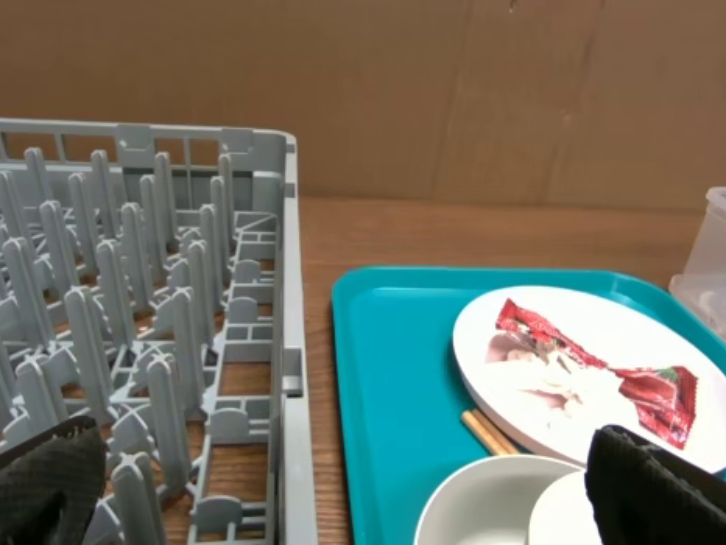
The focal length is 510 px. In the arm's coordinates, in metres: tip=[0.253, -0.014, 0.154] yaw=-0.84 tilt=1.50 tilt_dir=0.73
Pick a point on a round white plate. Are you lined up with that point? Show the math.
Round white plate: pixel (619, 335)
Spot straight below the gripper: below the image
Gap right in the image ≈ 0.224 m
Gap up in the image ≈ 0.247 m
Image right, in the arm's axes = (cos(yaw), sin(yaw)) = (cos(-0.84), sin(-0.84)) = (0.667, -0.745)
Image up, in the arm's axes = (-sin(yaw), cos(yaw)) = (0.745, 0.667)
Move = gap right * image right + gap up * image up = 0.224 * (0.667, -0.745) + 0.247 * (0.745, 0.667) = (0.333, -0.002) m
Target = tip + move = (0.253, -0.014) + (0.333, -0.002) = (0.586, -0.016) m
Length of the move = sqrt(0.333^2 + (-0.002)^2) = 0.333 m
Lined up (within 0.02 m)? 0.333 >= 0.02, so no
